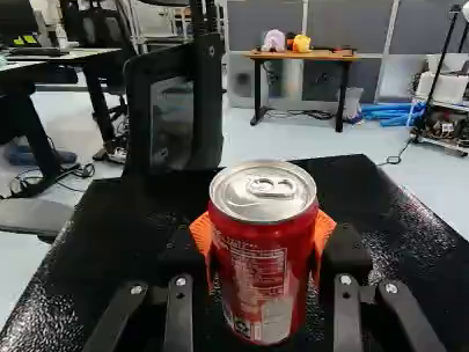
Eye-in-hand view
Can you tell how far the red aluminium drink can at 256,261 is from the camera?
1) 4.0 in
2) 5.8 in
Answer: 2
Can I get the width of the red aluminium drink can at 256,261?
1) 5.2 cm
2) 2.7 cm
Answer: 1
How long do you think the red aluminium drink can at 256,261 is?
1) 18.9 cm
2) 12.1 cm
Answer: 2
